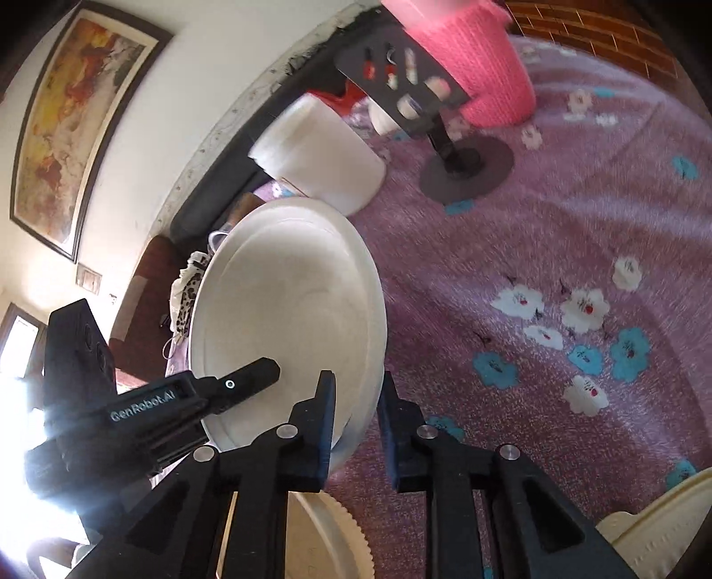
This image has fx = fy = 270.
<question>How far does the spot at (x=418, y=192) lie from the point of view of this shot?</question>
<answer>around 8.1 in</answer>
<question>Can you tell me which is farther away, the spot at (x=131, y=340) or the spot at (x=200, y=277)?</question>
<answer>the spot at (x=131, y=340)</answer>
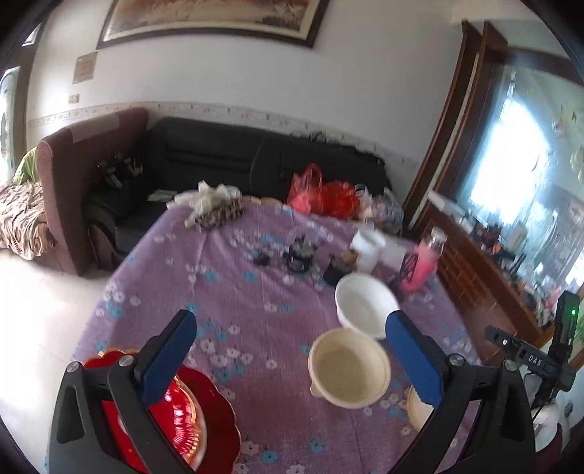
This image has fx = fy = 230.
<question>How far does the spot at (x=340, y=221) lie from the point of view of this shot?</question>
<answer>around 30.1 in</answer>
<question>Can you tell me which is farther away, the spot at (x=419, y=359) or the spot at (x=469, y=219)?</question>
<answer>the spot at (x=469, y=219)</answer>
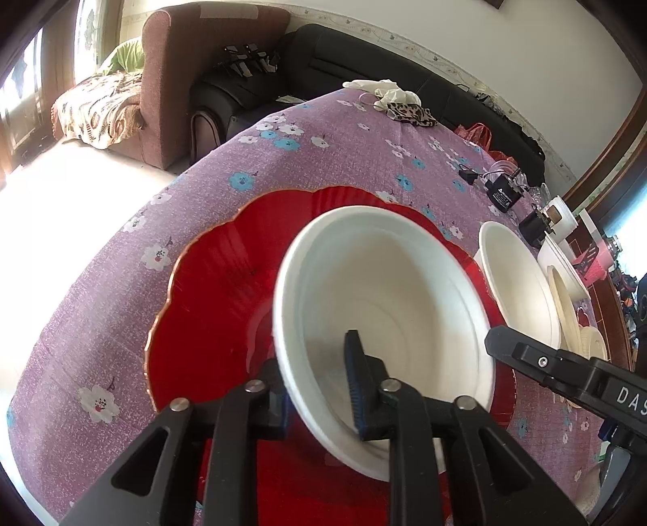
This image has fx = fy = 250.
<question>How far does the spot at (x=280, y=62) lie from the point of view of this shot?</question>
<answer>around 41.8 in</answer>
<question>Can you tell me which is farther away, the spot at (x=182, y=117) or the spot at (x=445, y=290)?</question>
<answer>the spot at (x=182, y=117)</answer>
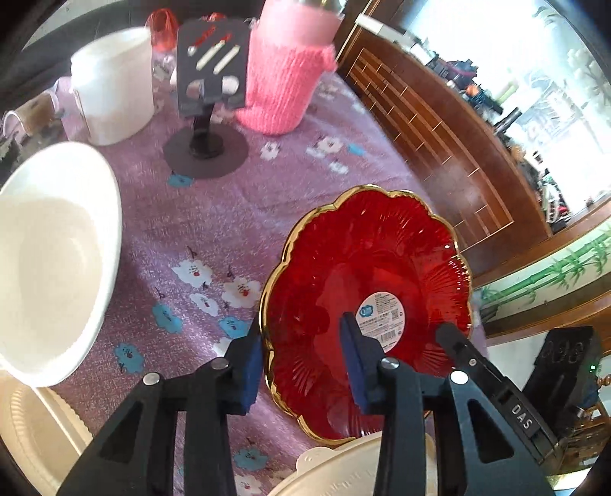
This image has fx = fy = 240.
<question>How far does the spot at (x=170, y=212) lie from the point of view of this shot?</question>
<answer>around 6.2 in</answer>
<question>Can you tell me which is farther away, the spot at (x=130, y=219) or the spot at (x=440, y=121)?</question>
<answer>the spot at (x=440, y=121)</answer>
